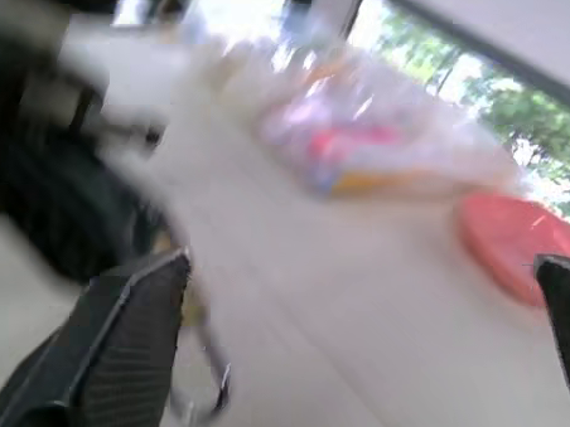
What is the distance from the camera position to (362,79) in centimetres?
64.8

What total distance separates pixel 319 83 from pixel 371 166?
0.16m

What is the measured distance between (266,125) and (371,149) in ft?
0.36

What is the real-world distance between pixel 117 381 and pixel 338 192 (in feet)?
1.46

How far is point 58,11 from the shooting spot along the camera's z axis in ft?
0.49

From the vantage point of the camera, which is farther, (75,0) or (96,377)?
(75,0)

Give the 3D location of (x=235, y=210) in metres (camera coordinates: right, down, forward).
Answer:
(-0.042, -0.002, 0.425)

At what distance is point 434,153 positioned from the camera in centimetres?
53.6

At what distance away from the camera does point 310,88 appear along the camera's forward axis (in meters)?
0.58

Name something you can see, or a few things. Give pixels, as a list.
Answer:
- thin metal ring (204, 389)

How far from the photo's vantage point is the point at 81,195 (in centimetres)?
12.7

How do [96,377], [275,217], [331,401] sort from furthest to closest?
[275,217] → [331,401] → [96,377]

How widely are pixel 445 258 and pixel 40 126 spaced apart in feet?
1.32

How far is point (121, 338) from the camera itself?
68 mm

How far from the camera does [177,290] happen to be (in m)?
0.09

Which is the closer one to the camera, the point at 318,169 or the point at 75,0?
the point at 75,0

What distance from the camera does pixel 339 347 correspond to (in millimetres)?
330

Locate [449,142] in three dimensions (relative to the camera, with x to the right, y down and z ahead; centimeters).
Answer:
(18.5, -7.9, 56.3)
